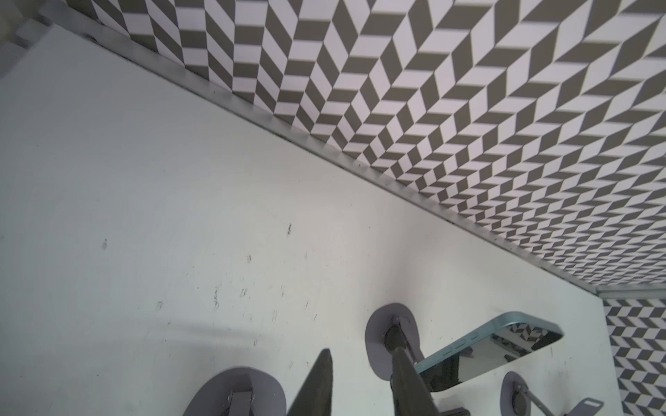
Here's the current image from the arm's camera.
To bring the tool in line with the phone, nudge it right.
The approach-axis offset between the TCP and the phone is 5.5 centimeters.
